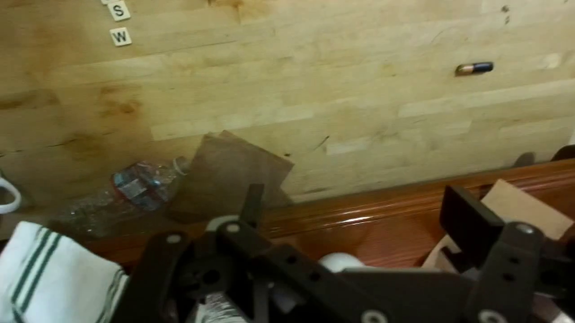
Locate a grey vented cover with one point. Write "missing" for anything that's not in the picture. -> missing
From the camera's viewpoint, is the point at 466,192 closer in than the battery? Write "missing" for anything that's not in the picture. -> yes
Can the camera see the letter blocks right now? -> yes
